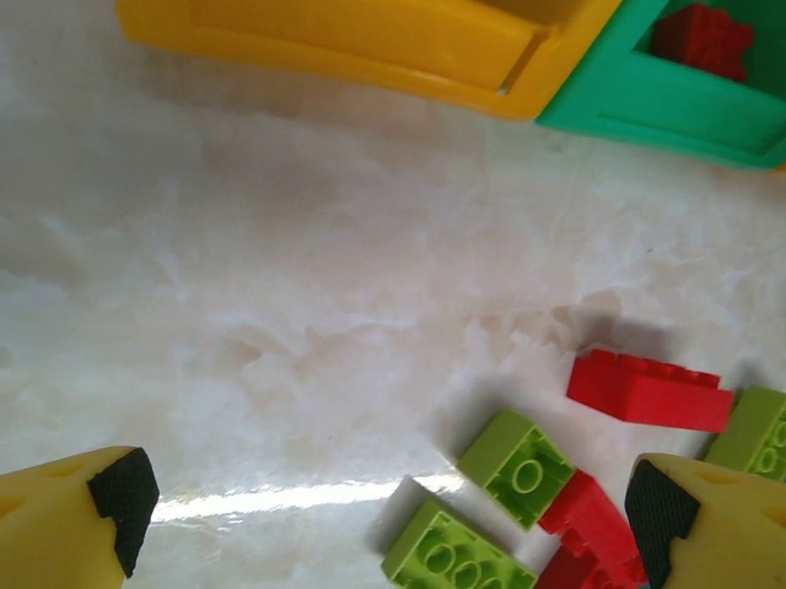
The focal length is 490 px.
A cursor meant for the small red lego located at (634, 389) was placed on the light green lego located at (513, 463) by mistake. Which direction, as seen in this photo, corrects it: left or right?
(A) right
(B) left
A
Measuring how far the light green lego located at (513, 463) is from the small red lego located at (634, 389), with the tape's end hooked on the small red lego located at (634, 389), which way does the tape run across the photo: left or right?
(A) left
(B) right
A
